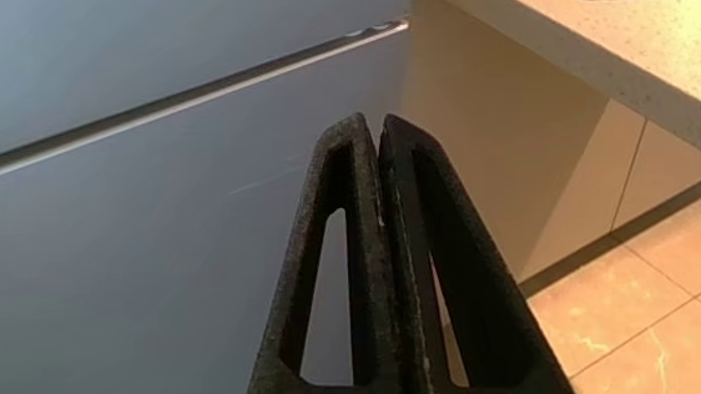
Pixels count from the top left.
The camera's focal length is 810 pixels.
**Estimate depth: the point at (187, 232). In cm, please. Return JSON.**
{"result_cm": 79.4}

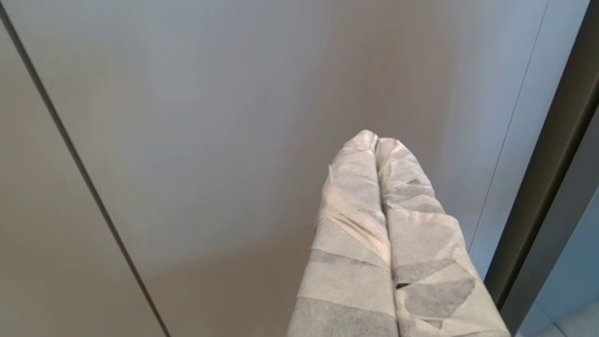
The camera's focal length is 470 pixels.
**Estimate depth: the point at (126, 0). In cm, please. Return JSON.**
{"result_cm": 30.5}

